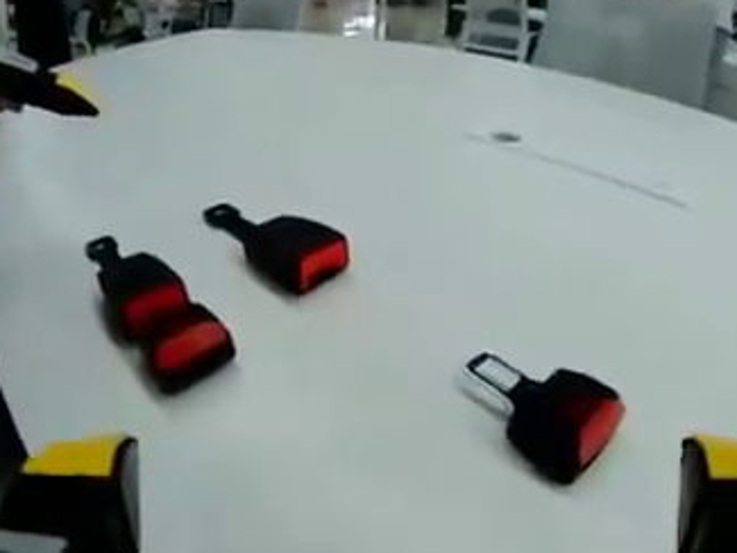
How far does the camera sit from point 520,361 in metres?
0.273

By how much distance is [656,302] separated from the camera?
0.315 m

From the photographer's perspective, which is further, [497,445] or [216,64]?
[216,64]

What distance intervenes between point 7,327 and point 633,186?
62.3cm

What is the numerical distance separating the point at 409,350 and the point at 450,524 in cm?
11.5

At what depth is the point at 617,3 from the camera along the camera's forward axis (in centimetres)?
91.9

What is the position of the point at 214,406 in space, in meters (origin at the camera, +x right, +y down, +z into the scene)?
(-0.083, 0.071, 0.244)

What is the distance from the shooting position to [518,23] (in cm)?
266.3

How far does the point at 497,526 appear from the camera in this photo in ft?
0.617

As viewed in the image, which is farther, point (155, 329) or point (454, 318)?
point (454, 318)

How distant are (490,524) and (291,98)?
707mm

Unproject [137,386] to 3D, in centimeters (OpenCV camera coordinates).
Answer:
(-13.4, 6.6, 25.2)

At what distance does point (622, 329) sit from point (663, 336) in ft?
0.104

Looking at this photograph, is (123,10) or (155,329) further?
(123,10)

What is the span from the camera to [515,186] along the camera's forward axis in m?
0.475

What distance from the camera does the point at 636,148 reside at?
0.597 m

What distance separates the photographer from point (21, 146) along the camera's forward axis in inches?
23.92

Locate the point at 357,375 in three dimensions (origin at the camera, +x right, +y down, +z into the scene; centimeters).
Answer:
(-0.7, 5.6, 26.7)

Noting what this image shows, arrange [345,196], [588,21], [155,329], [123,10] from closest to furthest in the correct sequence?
[155,329], [345,196], [588,21], [123,10]

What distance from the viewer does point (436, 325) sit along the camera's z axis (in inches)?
11.89

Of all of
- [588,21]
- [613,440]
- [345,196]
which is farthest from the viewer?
[588,21]

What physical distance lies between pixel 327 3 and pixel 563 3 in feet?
17.268

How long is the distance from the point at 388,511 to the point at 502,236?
26.1 cm
